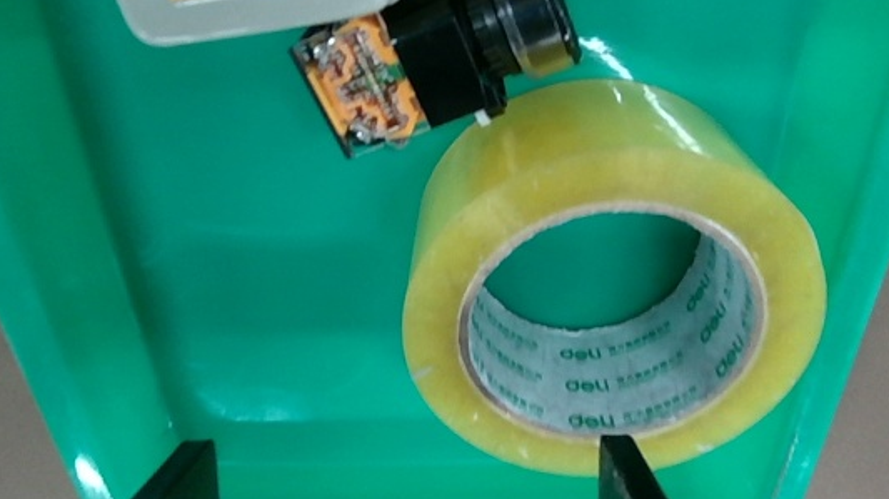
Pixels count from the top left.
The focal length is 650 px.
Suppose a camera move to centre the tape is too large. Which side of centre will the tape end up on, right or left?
left

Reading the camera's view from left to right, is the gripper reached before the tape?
yes

